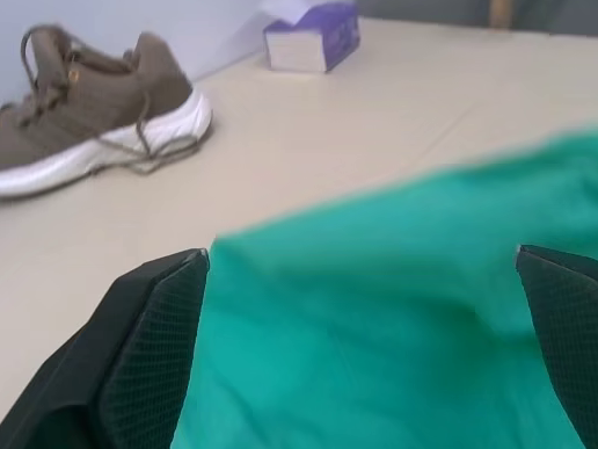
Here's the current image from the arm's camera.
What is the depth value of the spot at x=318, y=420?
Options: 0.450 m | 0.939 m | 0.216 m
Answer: 0.216 m
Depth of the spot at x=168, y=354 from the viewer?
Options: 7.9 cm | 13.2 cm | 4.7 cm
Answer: 7.9 cm
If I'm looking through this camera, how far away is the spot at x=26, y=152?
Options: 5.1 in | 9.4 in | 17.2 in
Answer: 17.2 in
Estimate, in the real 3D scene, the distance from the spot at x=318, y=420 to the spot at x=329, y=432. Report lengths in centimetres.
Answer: 0.8 cm
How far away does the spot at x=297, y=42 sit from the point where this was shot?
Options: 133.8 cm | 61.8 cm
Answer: 61.8 cm
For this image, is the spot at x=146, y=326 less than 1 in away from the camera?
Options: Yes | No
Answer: No
